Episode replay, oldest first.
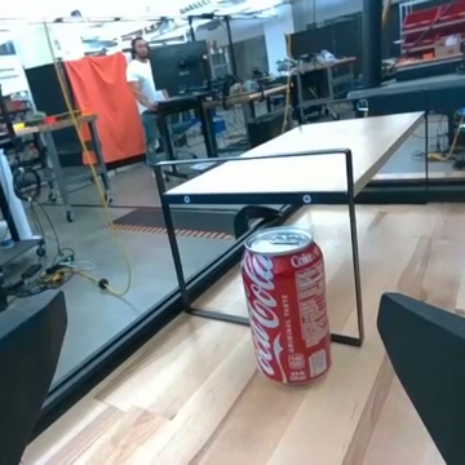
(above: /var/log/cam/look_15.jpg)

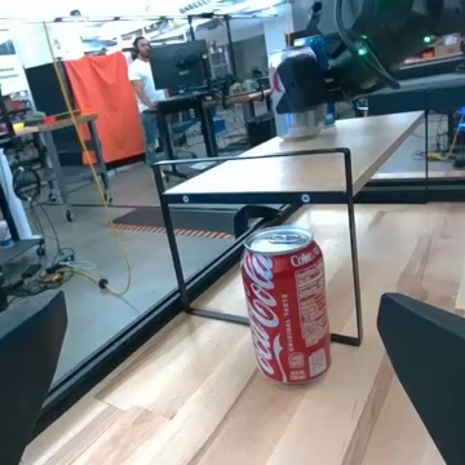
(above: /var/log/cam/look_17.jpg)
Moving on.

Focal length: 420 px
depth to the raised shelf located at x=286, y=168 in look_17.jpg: 16.7 inches
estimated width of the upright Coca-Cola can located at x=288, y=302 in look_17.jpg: 2.4 inches
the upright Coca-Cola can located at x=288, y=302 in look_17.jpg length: 5.1 inches
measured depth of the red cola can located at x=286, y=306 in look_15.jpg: 12.5 inches
